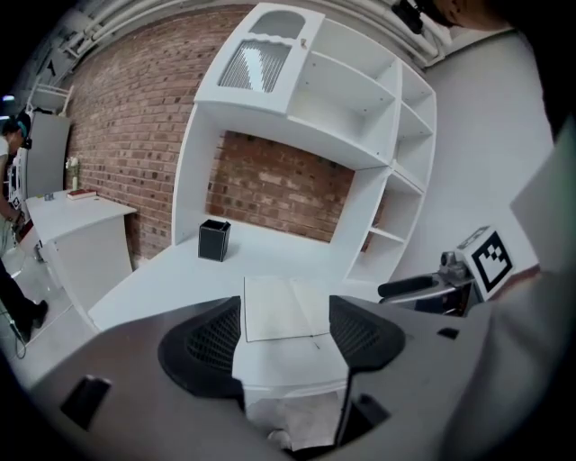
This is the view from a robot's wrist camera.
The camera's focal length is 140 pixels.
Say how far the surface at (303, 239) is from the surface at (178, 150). 34.6 inches
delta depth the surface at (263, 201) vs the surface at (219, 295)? 16.2 inches
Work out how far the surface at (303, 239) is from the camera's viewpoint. 28.8 inches
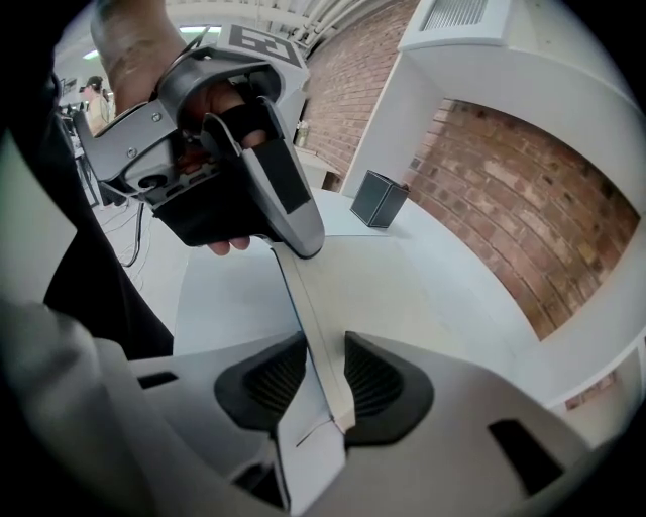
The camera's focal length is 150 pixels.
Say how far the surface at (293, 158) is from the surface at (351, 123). 47.8 inches
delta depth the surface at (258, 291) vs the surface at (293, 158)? 2.4 inches
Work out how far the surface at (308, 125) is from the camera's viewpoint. 61.0 inches
